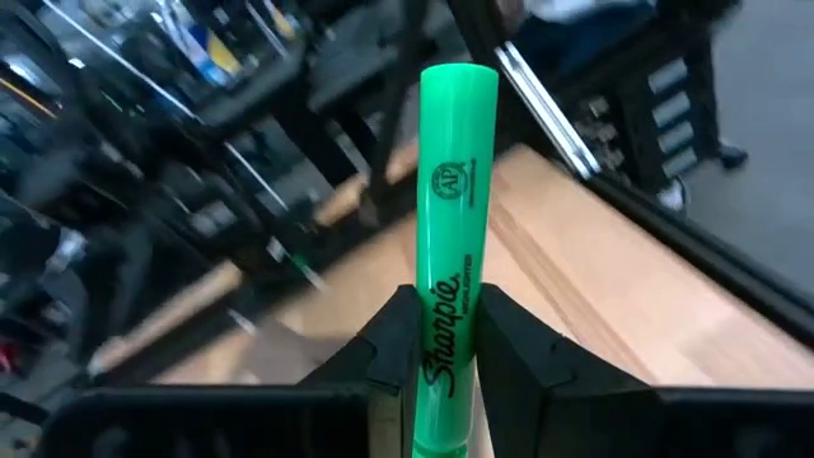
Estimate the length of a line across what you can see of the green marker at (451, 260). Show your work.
Actual size ≈ 1.5 cm
Opposite edges: (416, 259), (481, 261)
Size in the image = √((481 − 416)² + (261 − 259)²) = 65 px
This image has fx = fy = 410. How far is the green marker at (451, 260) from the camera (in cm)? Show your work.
Distance from the camera = focal length × actual size / size in the image = 410 × 1.5 / 65 = 9.5 cm
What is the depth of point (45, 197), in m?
0.274
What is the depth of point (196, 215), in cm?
29.7
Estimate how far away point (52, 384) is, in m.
2.705
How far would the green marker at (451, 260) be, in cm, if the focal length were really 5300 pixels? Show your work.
Distance from the camera = focal length × actual size / size in the image = 5300 × 1.5 / 65 = 122.3 cm
